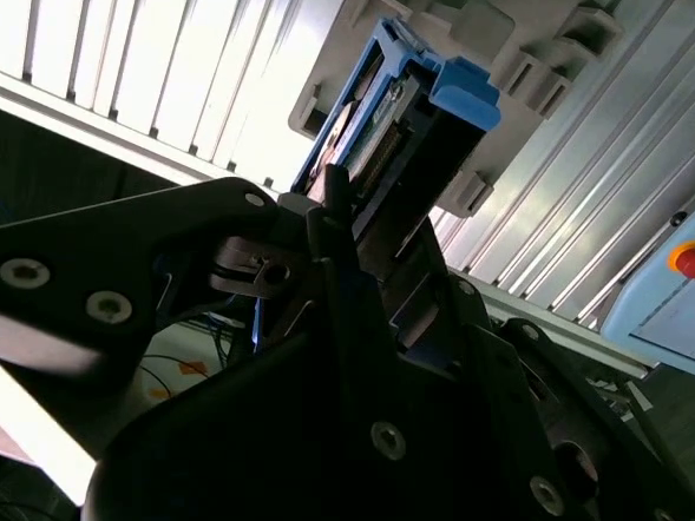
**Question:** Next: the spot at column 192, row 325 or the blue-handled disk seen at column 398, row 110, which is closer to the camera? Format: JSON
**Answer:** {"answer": "blue-handled disk seen at column 398, row 110"}

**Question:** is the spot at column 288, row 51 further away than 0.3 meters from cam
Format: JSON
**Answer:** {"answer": true}

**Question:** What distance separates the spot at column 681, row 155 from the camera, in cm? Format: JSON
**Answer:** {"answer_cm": 45.4}

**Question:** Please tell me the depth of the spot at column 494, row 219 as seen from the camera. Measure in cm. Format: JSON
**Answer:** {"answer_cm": 49.2}

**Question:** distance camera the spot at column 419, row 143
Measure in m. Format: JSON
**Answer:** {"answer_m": 0.128}

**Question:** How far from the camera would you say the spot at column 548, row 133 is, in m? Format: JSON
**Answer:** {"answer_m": 0.442}

